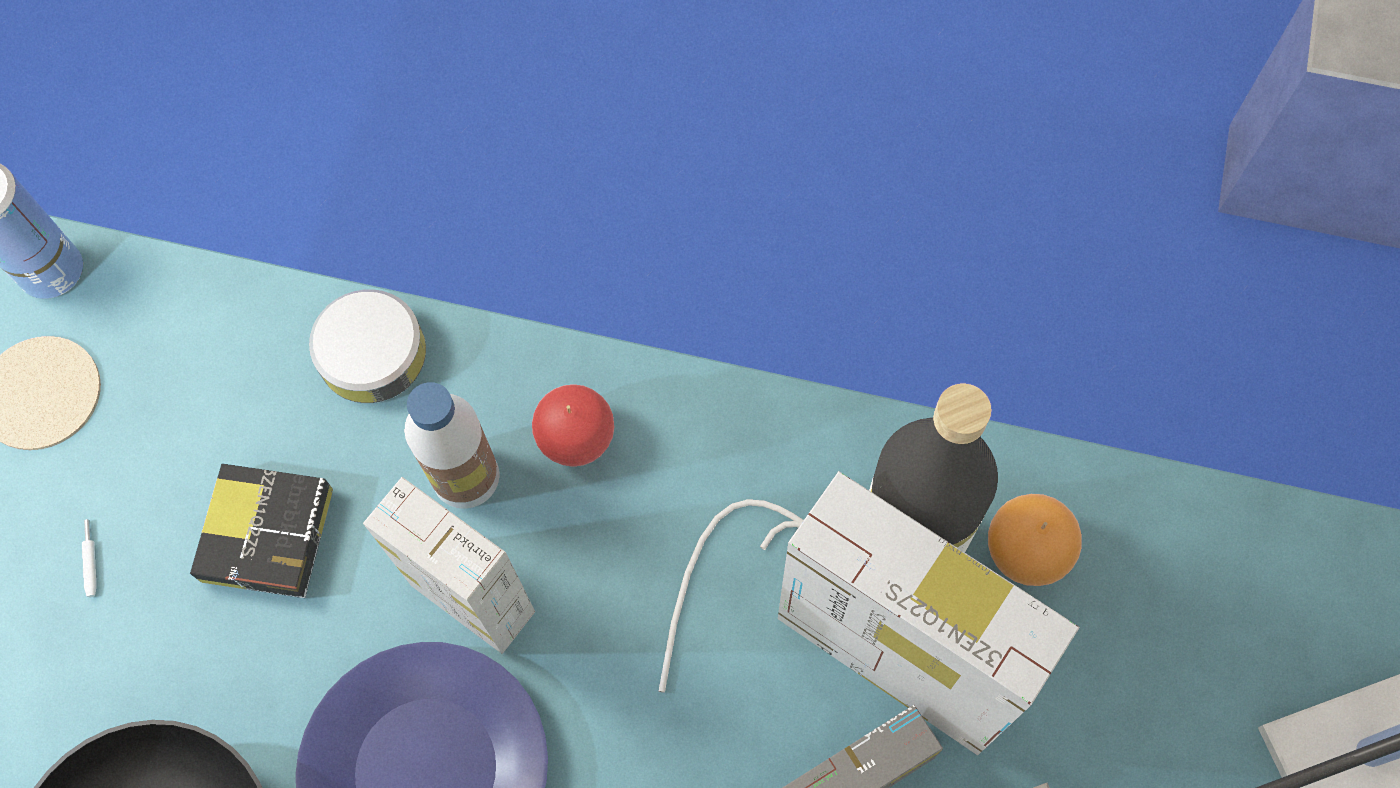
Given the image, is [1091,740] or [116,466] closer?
[1091,740]

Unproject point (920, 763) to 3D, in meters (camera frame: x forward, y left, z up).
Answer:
(1.026, -0.149, -0.250)

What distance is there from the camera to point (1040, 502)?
108.2cm

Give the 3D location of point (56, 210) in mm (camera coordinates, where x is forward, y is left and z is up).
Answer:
(2141, 909, 259)

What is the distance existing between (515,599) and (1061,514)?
0.390 meters

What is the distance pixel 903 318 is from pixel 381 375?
1052mm

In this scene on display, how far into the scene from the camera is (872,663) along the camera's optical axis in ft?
3.417

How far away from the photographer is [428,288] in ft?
6.849

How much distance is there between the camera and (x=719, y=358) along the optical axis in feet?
6.701

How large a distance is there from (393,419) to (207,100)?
1222 mm

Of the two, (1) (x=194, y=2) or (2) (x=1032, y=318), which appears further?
(1) (x=194, y=2)

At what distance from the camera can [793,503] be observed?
1143 millimetres

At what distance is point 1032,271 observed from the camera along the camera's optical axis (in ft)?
6.834

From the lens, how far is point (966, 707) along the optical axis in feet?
3.219

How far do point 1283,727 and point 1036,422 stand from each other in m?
0.961

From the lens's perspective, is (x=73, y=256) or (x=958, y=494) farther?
(x=73, y=256)

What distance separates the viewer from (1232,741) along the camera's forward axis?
107.3 cm

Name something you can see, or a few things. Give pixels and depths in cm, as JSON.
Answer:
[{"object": "box", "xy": [262, 530], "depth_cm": 111.3}]
